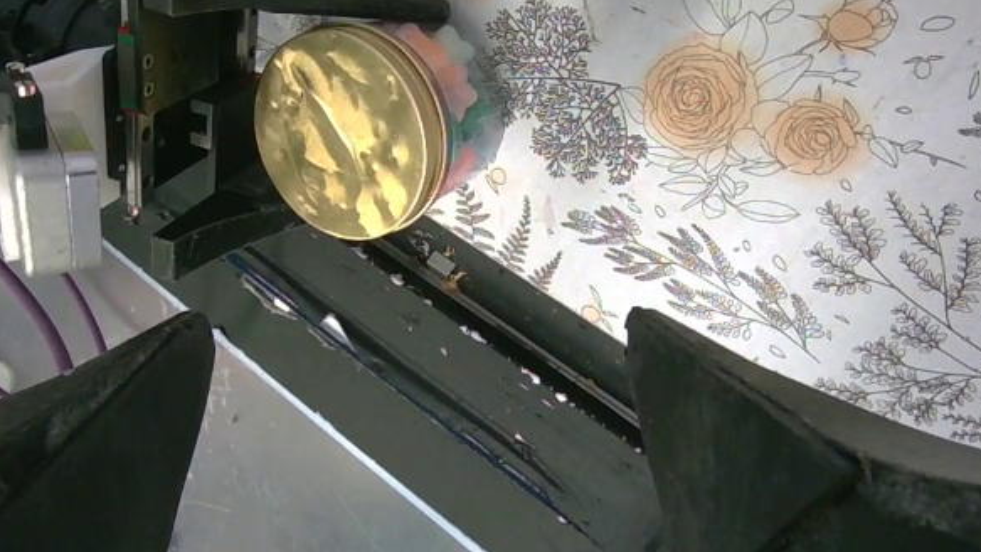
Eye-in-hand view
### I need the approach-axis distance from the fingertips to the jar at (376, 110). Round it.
That'd be 12cm.

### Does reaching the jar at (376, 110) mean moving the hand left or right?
I'm going with left.

